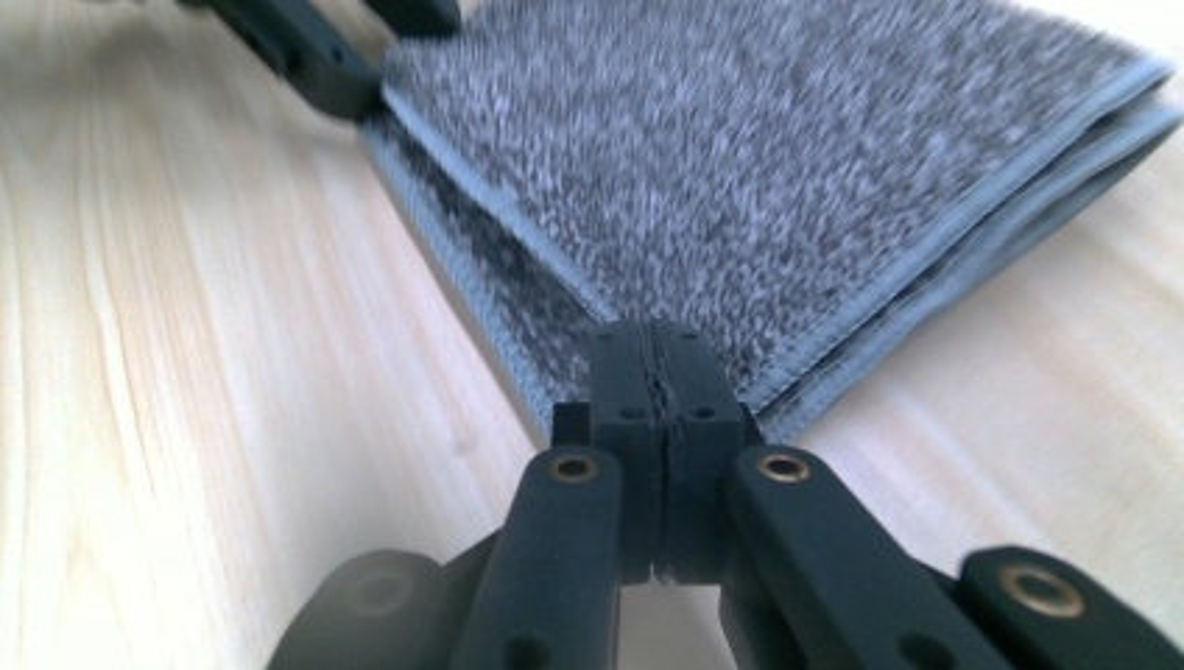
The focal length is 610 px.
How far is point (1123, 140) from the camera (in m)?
0.123
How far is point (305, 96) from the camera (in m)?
0.159
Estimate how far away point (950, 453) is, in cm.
11.3
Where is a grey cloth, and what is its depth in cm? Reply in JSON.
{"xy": [763, 171], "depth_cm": 13.0}
